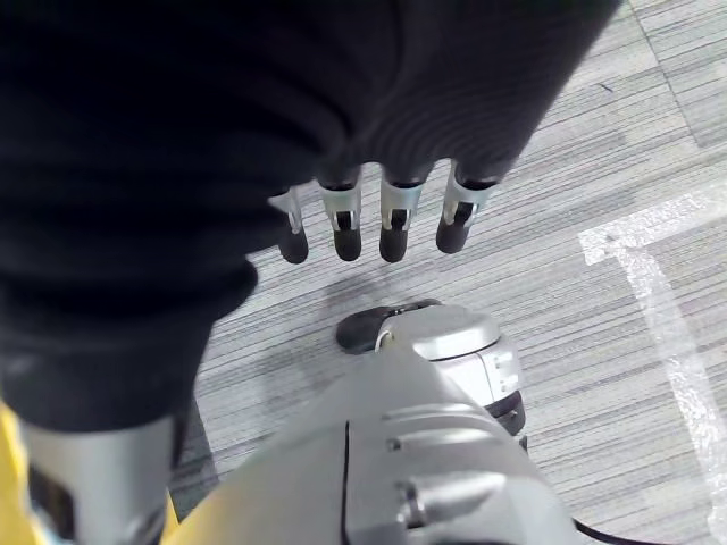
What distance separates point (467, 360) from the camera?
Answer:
Its depth is about 10.0 in.
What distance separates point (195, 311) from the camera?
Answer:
Its depth is about 2.6 in.
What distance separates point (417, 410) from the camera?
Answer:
Its depth is about 6.5 in.
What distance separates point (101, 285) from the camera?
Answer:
Its depth is about 3.1 in.
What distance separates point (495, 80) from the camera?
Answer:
Its depth is about 2.5 in.
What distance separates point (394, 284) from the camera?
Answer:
Its depth is about 23.8 in.
